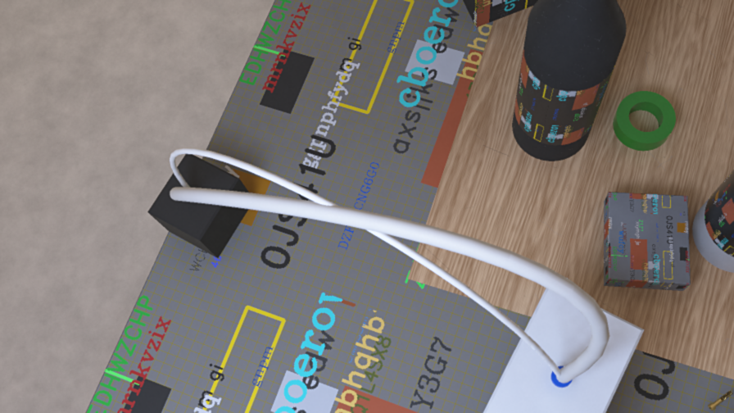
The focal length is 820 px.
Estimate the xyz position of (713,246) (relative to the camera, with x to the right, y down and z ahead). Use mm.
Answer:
(307, 35, 727)

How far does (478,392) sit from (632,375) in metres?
0.138

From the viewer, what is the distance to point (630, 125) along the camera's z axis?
787 millimetres

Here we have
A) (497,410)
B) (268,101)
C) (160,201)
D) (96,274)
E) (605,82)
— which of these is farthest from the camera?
(96,274)

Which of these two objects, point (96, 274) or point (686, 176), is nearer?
point (686, 176)

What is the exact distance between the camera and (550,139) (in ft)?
2.480

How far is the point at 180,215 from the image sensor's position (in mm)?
755

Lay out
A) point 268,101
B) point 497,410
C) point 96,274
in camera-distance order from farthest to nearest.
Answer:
point 96,274, point 268,101, point 497,410

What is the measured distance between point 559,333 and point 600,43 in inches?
8.73

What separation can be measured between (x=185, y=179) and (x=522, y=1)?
386 mm

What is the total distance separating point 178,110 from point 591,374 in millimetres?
1315

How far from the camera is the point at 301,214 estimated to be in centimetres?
51.5

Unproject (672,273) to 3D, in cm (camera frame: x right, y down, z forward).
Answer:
(27.2, 5.9, 72.9)

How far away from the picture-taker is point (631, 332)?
0.626m

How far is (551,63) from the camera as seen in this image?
632mm

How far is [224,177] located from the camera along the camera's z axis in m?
0.763

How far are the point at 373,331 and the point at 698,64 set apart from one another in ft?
1.377

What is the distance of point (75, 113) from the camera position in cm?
177.9

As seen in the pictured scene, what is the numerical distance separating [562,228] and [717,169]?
159mm

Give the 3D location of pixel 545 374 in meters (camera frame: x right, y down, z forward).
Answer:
(0.136, 0.127, 0.623)

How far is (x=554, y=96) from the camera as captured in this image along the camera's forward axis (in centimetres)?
67.7

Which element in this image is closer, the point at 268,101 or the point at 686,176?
the point at 686,176
